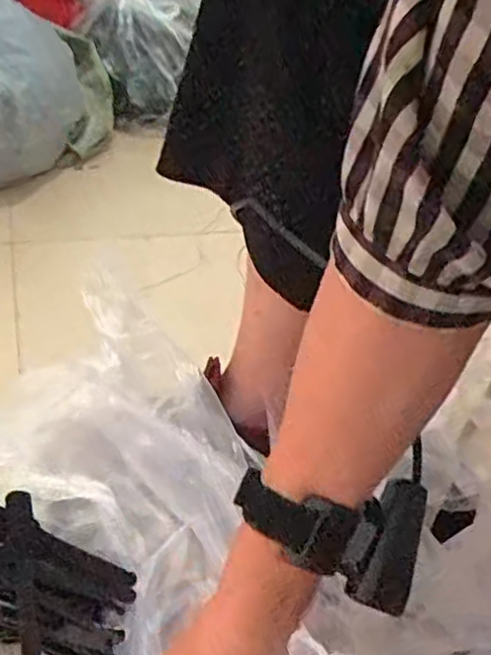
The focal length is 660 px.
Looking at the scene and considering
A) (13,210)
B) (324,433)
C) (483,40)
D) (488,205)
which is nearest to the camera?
(483,40)

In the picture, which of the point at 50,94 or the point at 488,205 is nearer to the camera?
the point at 488,205

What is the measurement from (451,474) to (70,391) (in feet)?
0.92

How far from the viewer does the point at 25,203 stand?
0.79 m

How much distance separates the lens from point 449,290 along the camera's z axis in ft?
0.93

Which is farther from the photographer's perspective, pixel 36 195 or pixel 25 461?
pixel 36 195

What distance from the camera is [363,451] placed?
1.005ft

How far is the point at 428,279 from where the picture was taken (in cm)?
28.3

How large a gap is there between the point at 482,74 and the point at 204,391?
0.794ft

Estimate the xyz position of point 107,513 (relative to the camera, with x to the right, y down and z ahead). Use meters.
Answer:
(-0.096, 0.129, 0.440)

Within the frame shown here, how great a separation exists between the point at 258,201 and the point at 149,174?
0.46 metres

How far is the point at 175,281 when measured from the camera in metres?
0.74

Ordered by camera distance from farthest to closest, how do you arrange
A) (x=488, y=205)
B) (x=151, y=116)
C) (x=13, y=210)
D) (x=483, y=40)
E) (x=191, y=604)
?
(x=151, y=116) → (x=13, y=210) → (x=191, y=604) → (x=488, y=205) → (x=483, y=40)

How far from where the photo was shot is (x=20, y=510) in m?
0.43

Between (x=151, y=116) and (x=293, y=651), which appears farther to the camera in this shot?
(x=151, y=116)

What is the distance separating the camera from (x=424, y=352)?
0.985 feet

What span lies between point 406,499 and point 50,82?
0.68m

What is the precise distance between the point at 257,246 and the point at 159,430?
0.13m

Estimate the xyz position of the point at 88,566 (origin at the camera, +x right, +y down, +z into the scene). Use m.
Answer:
(-0.106, 0.161, 0.421)

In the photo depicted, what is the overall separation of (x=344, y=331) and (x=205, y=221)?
1.733 ft

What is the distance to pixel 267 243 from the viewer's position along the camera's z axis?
423 mm

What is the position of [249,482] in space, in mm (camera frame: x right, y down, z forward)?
(2, 79, 326)

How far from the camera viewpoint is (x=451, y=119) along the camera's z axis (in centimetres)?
25.6
